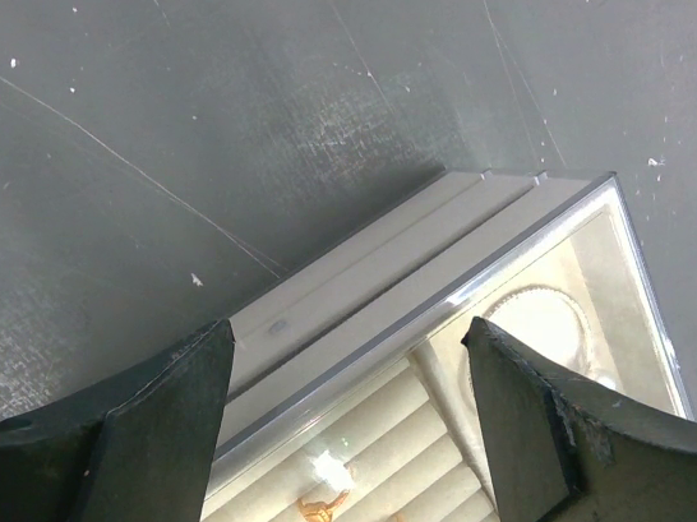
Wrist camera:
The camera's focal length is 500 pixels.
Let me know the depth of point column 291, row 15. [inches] 8.4 inches
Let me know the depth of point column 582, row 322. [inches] 7.7 inches
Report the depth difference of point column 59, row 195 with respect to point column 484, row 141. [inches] -2.4 inches
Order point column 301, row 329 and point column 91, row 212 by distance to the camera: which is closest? Point column 301, row 329
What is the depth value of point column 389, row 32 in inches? 9.1 inches
